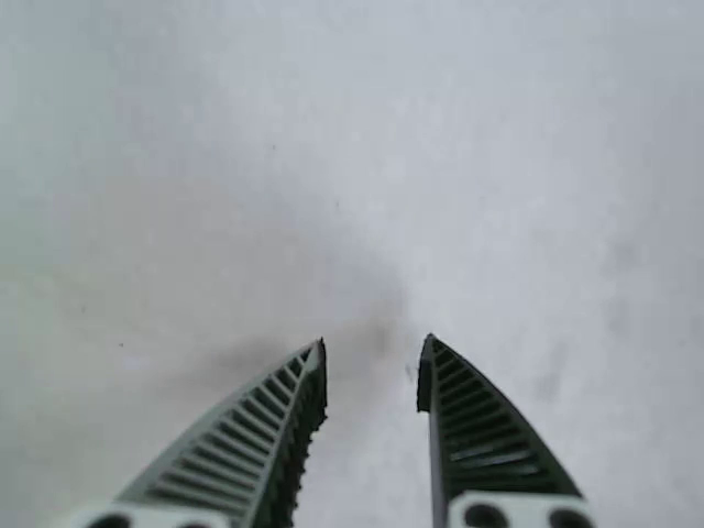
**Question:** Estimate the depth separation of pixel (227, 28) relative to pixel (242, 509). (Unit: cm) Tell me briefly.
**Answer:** I'd say 5.6cm.

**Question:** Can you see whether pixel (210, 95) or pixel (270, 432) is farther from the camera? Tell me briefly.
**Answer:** It would be pixel (210, 95).

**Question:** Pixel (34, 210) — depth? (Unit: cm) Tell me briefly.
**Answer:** Around 13.6cm.

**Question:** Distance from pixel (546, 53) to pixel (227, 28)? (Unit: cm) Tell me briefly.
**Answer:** The distance is about 8.9cm.

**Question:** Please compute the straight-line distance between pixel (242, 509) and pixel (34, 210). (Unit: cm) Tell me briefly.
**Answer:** approx 10.3cm

